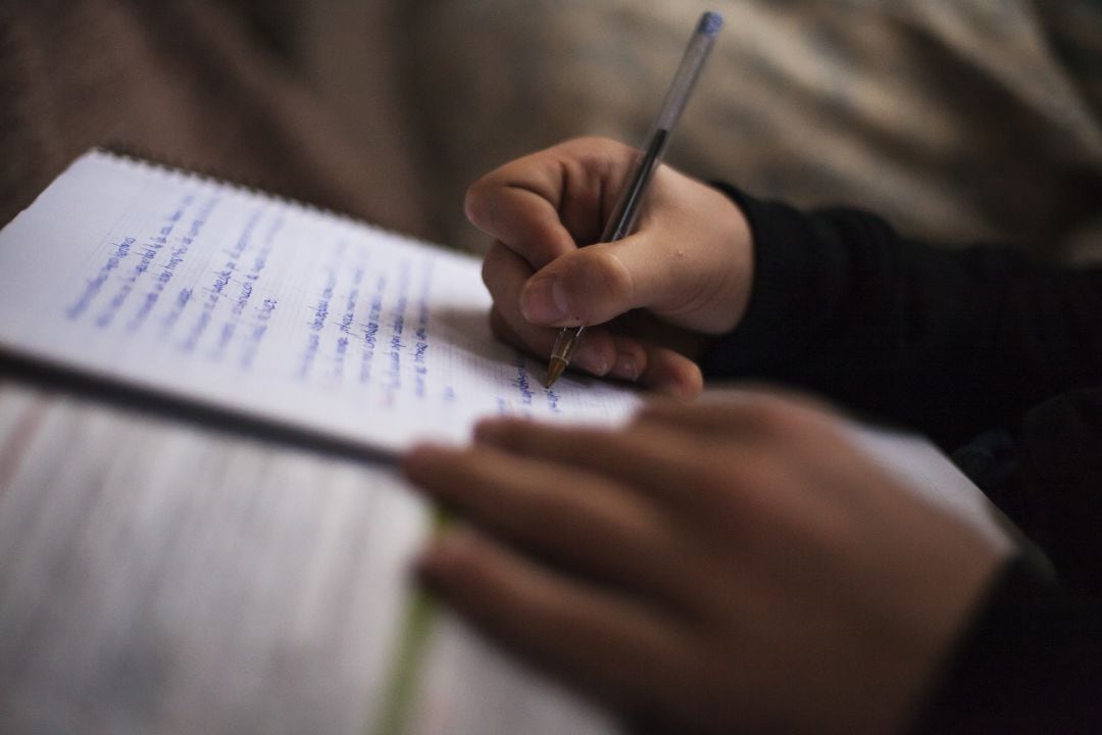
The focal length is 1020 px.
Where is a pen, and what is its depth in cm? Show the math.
Location: (646, 164)
Opposite edges: (547, 386), (712, 12)
Size in the image = √((712 − 547)² + (386 − 12)²) = 409 px
True size ≈ 13.5 cm
Depth = focal length × true size / size in the image = 1020 × 13.5 / 409 = 33.7 cm
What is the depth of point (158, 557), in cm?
21.9
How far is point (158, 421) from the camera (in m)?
0.23
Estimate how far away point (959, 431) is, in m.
0.39
